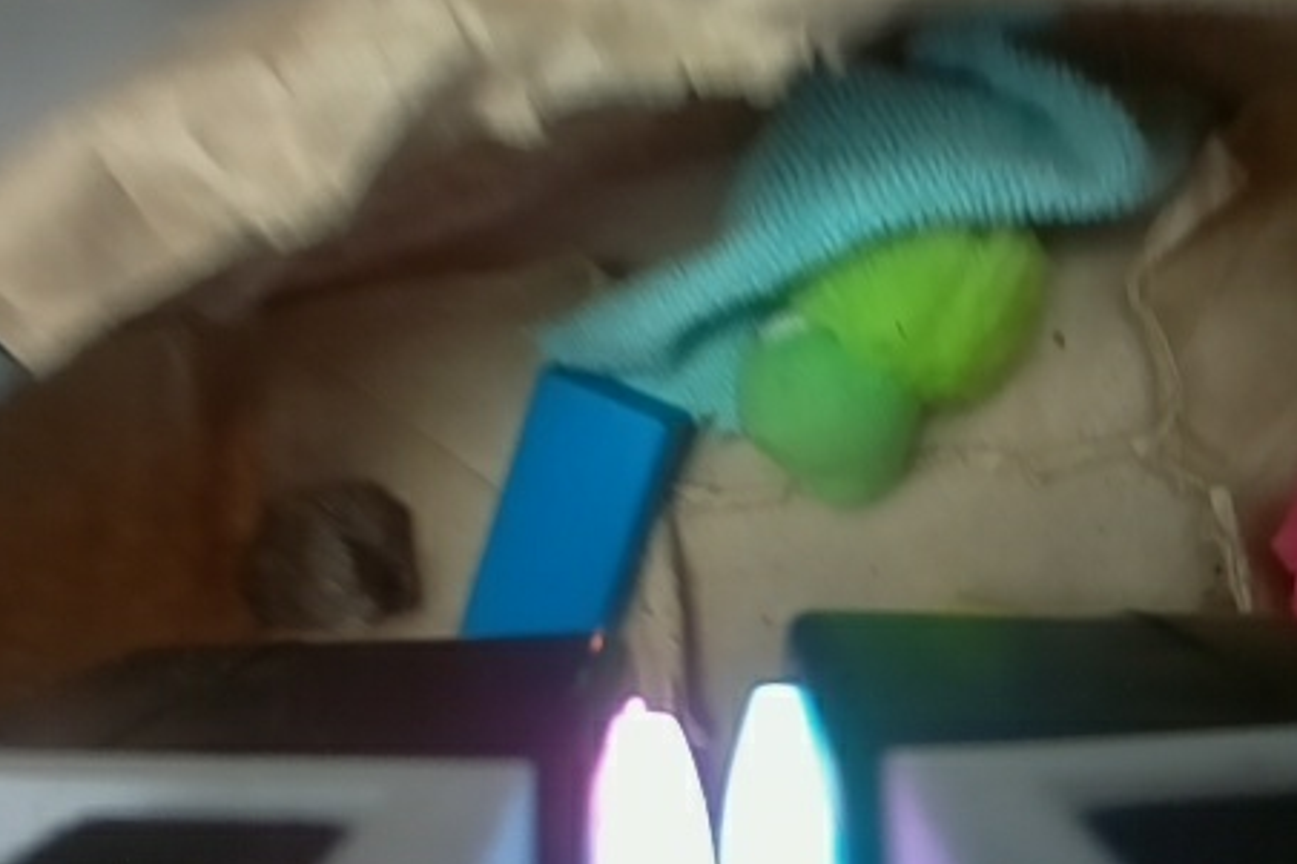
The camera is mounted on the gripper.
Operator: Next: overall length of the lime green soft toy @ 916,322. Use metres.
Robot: 0.065 metres
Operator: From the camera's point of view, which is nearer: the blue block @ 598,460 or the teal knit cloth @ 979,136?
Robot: the teal knit cloth
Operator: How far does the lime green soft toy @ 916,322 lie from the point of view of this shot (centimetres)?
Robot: 18.4 centimetres
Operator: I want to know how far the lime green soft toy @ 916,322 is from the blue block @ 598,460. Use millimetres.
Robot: 86 millimetres
